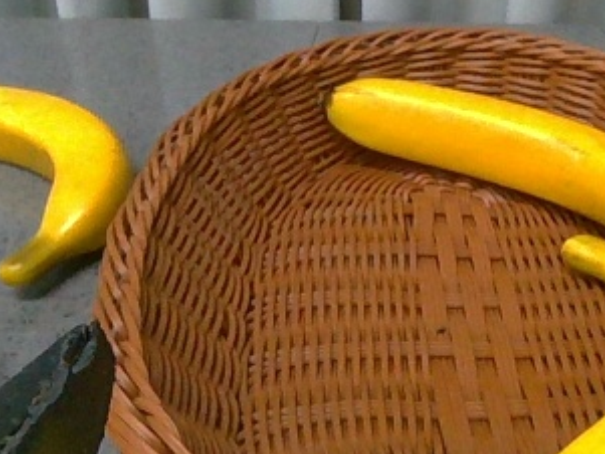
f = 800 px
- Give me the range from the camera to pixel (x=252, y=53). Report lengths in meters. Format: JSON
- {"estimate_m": 0.571}
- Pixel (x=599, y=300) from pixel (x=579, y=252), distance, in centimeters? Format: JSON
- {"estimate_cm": 2.1}
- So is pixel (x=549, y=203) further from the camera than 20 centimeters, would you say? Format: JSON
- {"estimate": true}
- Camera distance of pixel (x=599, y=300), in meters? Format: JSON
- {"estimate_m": 0.324}
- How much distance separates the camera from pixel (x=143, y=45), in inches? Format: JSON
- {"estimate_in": 23.1}
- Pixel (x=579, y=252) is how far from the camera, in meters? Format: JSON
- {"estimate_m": 0.331}
